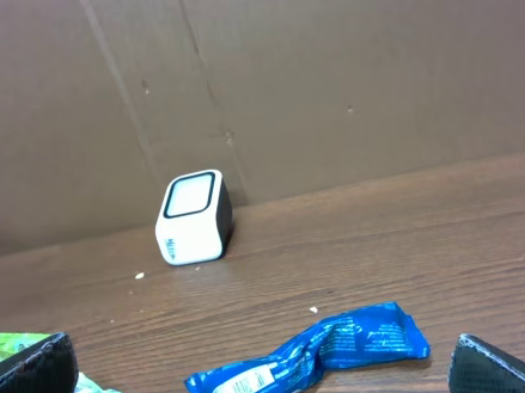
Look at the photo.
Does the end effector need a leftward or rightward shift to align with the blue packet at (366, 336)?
Right
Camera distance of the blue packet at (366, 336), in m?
About 0.299 m
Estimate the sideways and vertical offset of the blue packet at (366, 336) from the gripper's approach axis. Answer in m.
0.080 m to the right; 0.139 m down
